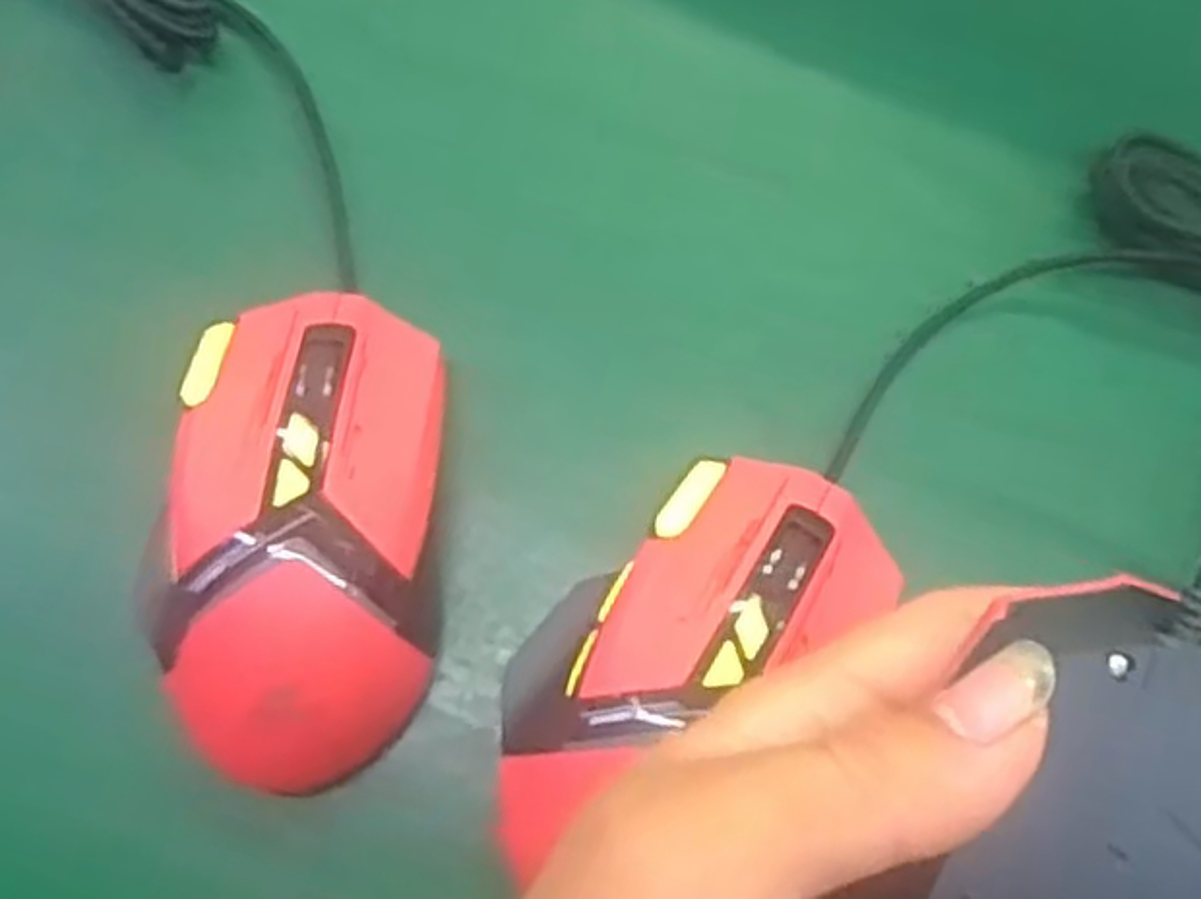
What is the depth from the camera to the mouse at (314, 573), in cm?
31.3
